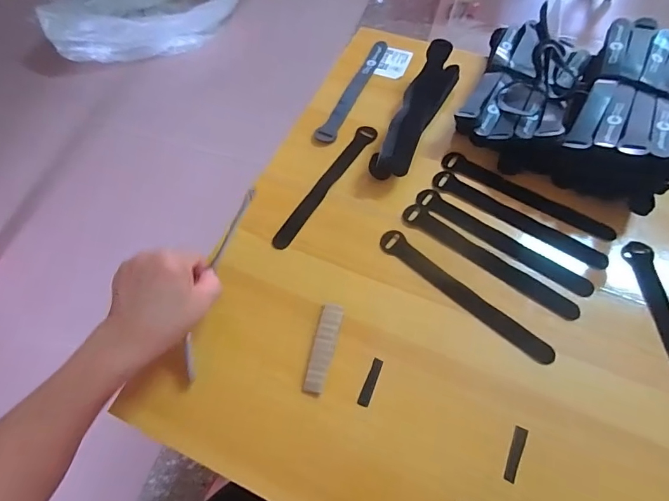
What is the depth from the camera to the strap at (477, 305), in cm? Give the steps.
Edges: (382, 234), (555, 359)
Actual span parallel to the image plane ≈ 21.5 cm
Span in the image = √((555 − 382)² + (359 − 234)²) = 213 px
Focal length ≈ 420 px
Distance = focal length × actual span ÷ span in the image = 420 × 21.5 ÷ 213 = 42.4 cm
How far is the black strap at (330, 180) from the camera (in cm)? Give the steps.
Edges: (371, 127), (274, 247)
Actual span parallel to the image plane ≈ 18.1 cm
Span in the image = √((371 − 274)² + (247 − 127)²) = 154 px
Distance = focal length × actual span ÷ span in the image = 420 × 18.1 ÷ 154 = 49.4 cm
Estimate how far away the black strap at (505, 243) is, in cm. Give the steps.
Edges: (418, 193), (592, 293)
Actual span parallel to the image plane ≈ 21.4 cm
Span in the image = √((592 − 418)² + (293 − 193)²) = 201 px
Distance = focal length × actual span ÷ span in the image = 420 × 21.4 ÷ 201 = 44.7 cm
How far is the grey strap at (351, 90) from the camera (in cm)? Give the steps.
Edges: (386, 43), (319, 143)
Actual span parallel to the image plane ≈ 15.9 cm
Span in the image = √((386 − 319)² + (143 − 43)²) = 120 px
Distance = focal length × actual span ÷ span in the image = 420 × 15.9 ÷ 120 = 55.6 cm
